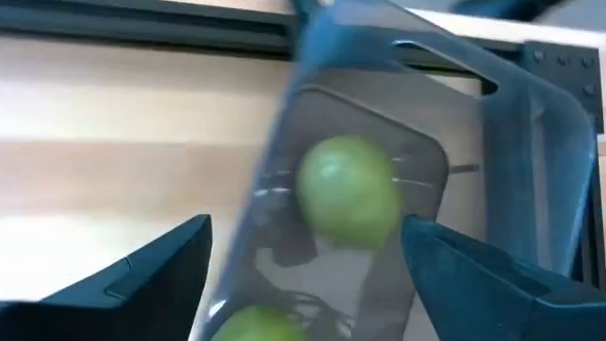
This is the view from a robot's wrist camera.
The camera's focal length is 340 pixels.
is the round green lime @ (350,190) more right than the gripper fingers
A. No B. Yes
B.
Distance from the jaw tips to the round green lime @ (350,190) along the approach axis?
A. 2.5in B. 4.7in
A.
